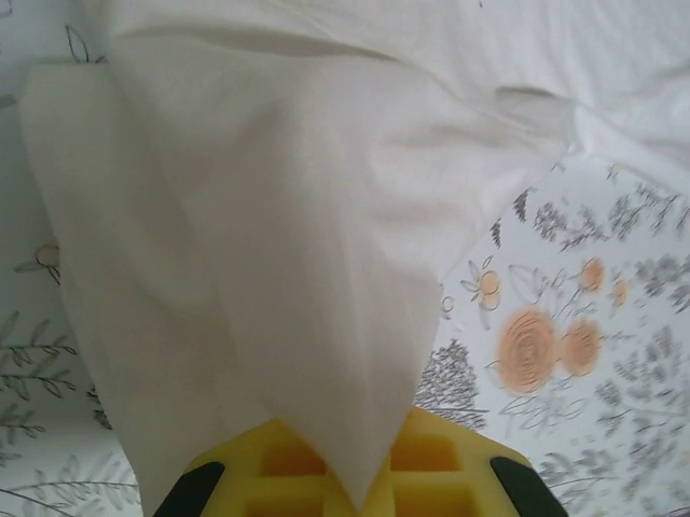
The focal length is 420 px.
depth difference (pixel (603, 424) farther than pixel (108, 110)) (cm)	11.4
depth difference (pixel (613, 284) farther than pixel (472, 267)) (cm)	4.7
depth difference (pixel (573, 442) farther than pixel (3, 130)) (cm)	11.2
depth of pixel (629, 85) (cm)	22.2
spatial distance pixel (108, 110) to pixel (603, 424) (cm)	26.9
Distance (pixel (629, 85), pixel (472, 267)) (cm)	14.4
